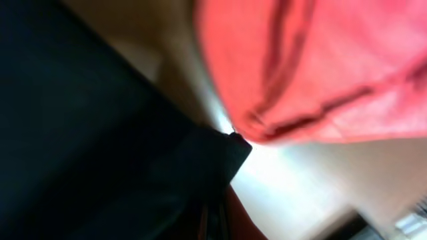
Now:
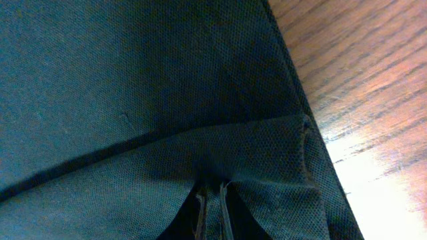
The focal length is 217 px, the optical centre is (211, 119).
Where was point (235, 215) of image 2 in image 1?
on the gripper
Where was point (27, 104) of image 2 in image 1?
out of view
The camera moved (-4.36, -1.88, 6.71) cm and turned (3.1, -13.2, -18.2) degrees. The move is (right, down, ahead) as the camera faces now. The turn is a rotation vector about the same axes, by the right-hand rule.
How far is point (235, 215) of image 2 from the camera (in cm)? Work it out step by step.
Match in image 1: it moves with the camera, so can't triangulate
Depth: about 6.4 cm
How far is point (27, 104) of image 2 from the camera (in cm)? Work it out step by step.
Match in image 1: out of view, so can't triangulate
Depth: about 9.8 cm
